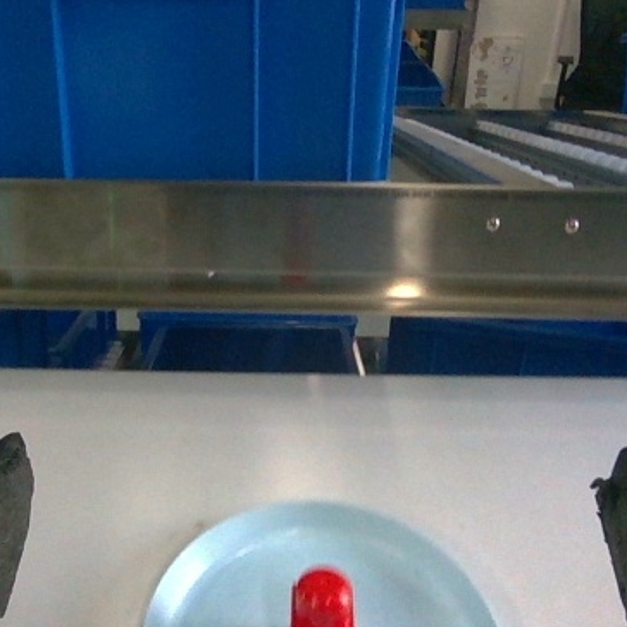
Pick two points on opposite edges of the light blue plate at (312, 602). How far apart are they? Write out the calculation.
Physical span ≈ 17.5 cm
Endpoints: (150, 602), (484, 602)
Span in pixels = 484 − 150 = 334 px
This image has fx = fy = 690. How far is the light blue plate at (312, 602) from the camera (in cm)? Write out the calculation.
Distance = focal length × physical span / span in pixels = 690 × 17.5 / 334 = 36.2 cm
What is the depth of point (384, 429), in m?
0.51
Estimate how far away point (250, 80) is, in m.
0.46
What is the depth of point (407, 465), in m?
0.48
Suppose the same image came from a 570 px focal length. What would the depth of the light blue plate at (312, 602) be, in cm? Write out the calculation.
Distance = focal length × physical span / span in pixels = 570 × 17.5 / 334 = 29.9 cm
